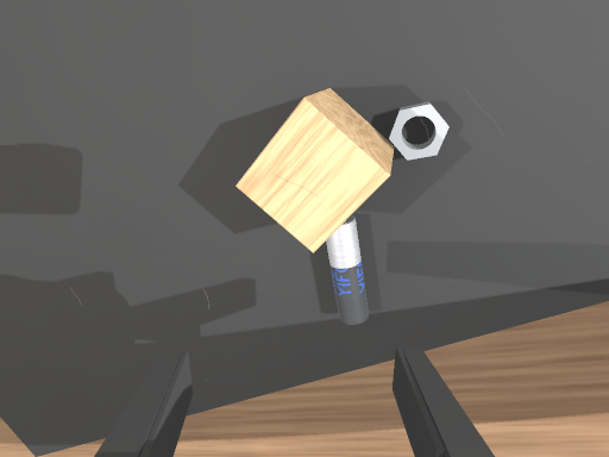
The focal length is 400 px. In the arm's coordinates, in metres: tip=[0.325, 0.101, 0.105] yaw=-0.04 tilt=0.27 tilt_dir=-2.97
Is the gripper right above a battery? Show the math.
Battery: at (347, 274)
Going straight down, the gripper lands at: (332, 262)
Gap right in the picture ≈ 0.007 m
Gap up in the picture ≈ -0.005 m
Picture right, in the arm's axes = (cos(yaw), sin(yaw)) = (cos(-0.04), sin(-0.04)) = (0.999, -0.040)
Picture up, in the arm's axes = (-sin(yaw), cos(yaw)) = (0.040, 0.999)
Move = gap right * picture right + gap up * picture up = 0.007 * (0.999, -0.040) + (-0.005) * (0.040, 0.999) = (0.007, -0.005) m
New position = tip + move = (0.325, 0.101) + (0.007, -0.005) = (0.332, 0.096) m
Length of the move = sqrt(0.007^2 + (-0.005)^2) = 0.009 m
Lined up (within 0.02 m)? 0.009 < 0.02, so yes
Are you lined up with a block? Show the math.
Block: at (318, 168)
Going straight down, the gripper lands at: (332, 262)
Gap right in the picture ≈ -0.001 m
Gap up in the picture ≈ 0.051 m
Picture right, in the arm's axes = (cos(yaw), sin(yaw)) = (cos(-0.04), sin(-0.04)) = (0.999, -0.040)
Picture up, in the arm's axes = (-sin(yaw), cos(yaw)) = (0.040, 0.999)
Move = gap right * picture right + gap up * picture up = -0.001 * (0.999, -0.040) + 0.051 * (0.040, 0.999) = (0.001, 0.051) m
New position = tip + move = (0.325, 0.101) + (0.001, 0.051) = (0.326, 0.152) m
Length of the move = sqrt(0.001^2 + 0.051^2) = 0.051 m
Lined up (within 0.02 m)? 0.051 >= 0.02, so no
